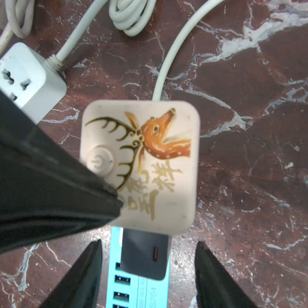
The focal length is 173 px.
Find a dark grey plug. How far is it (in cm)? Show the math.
Location: (144, 255)
Edges: (121, 251), (168, 258)
Span in pixels = sqrt((168 - 121)^2 + (258 - 251)^2) = 48 px
Actual span: about 2.8 cm
Distance = focal length * actual span / span in pixels = 173 * 2.8 / 48 = 10.1 cm
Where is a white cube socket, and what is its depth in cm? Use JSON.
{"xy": [29, 79], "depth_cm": 15.9}
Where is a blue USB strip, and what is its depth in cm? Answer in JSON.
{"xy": [135, 291], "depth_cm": 13.8}
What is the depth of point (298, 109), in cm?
15.0
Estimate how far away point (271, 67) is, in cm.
15.5
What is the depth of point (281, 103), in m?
0.15
